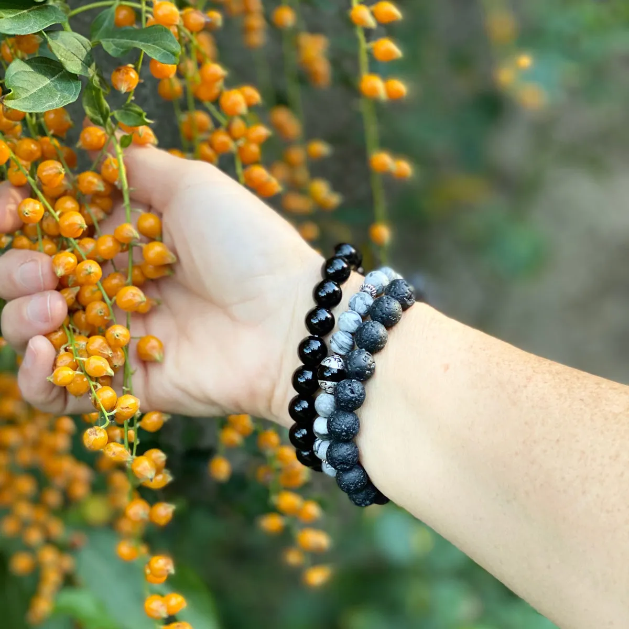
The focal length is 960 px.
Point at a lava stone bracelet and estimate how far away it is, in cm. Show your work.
Pixel: (356, 371)
Endpoints: (339, 486), (377, 271)
Span in the image = √((377 - 339)² + (486 - 271)²) = 218 px
Real span ≈ 6.4 cm
Depth = focal length · real span / span in the image = 960 · 6.4 / 218 = 28.2 cm
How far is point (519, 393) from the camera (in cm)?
26.4
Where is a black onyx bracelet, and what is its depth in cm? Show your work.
Pixel: (318, 350)
Endpoints: (299, 462), (343, 242)
Span in the image = √((343 - 299)² + (462 - 242)²) = 224 px
Real span ≈ 6.7 cm
Depth = focal length · real span / span in the image = 960 · 6.7 / 224 = 28.7 cm
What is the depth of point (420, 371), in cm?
28.3
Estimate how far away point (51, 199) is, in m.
0.278
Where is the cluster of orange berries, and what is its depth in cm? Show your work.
Pixel: (280, 494)
Endpoints: (232, 415), (327, 579)
Span in the image = √((327 - 232)² + (579 - 415)²) = 190 px
Real span ≈ 6.1 cm
Depth = focal length · real span / span in the image = 960 · 6.1 / 190 = 30.8 cm
